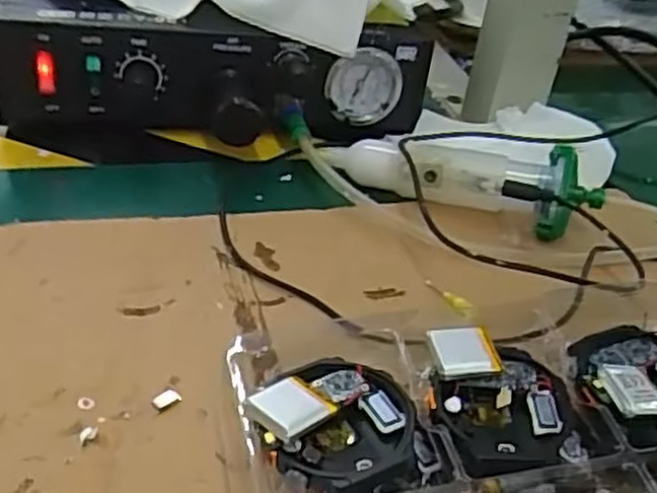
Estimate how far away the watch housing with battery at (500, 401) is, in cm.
26.6
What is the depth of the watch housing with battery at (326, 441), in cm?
24.4
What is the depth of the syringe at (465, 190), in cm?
40.1
